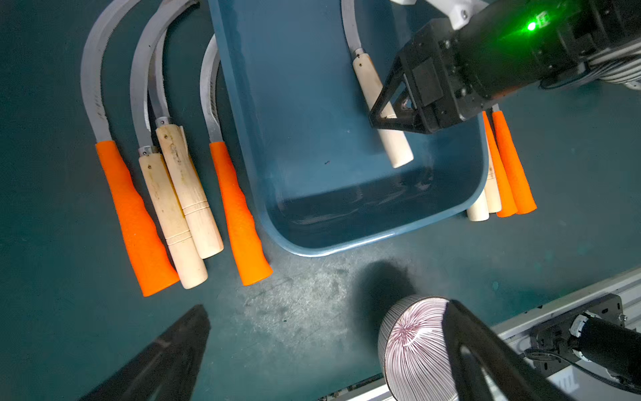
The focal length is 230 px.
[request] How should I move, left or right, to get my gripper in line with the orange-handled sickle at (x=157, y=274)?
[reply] left
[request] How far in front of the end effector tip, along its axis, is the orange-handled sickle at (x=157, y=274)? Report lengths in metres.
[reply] 0.097 metres
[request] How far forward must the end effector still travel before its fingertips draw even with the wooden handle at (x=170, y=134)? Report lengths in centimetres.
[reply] 15.9 centimetres
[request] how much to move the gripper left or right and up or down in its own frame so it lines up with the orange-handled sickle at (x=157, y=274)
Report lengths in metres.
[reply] left 0.154 metres, down 0.071 metres
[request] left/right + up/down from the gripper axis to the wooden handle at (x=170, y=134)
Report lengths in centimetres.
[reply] left 14.4 centimetres, up 3.9 centimetres
